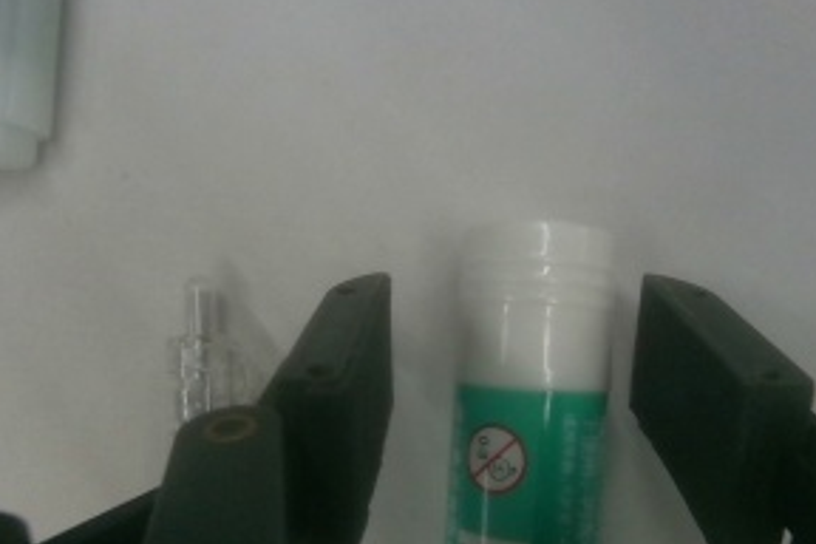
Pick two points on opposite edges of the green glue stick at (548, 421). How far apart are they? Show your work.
True span ≈ 2.2 cm
Edge pixels: (455, 416), (602, 424)
Span in pixels = √((602 − 455)² + (424 − 416)²) = 147 px
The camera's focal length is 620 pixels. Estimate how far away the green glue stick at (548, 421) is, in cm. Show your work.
Distance = focal length × true span ÷ span in pixels = 620 × 2.2 ÷ 147 = 9.3 cm
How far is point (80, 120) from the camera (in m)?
0.133
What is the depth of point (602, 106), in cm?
12.0
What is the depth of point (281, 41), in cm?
12.9
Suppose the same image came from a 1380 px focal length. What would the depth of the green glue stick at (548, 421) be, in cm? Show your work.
Distance = focal length × true span ÷ span in pixels = 1380 × 2.2 ÷ 147 = 20.7 cm
